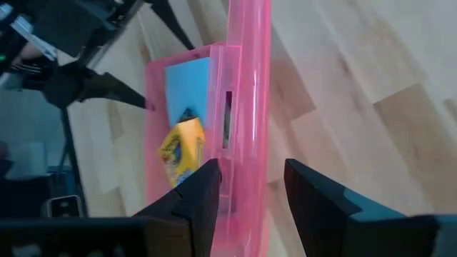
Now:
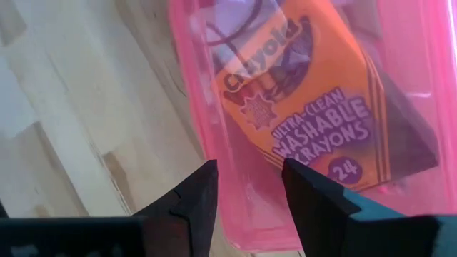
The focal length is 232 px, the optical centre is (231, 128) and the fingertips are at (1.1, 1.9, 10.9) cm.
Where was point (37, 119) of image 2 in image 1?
[118, 184]
